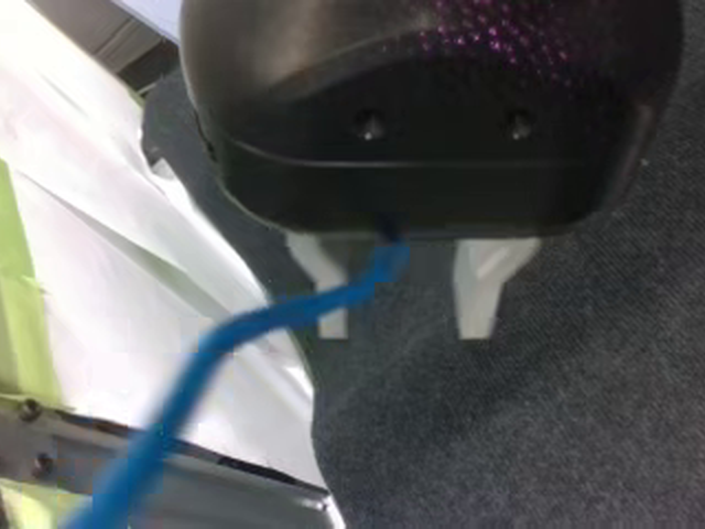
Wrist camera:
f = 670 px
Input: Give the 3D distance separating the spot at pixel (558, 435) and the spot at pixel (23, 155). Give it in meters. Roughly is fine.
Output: 0.45
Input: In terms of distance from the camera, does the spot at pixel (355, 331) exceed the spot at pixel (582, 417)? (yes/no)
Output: Yes
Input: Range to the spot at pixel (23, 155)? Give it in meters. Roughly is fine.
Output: 0.48
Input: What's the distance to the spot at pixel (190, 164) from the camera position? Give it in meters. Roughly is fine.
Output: 0.86
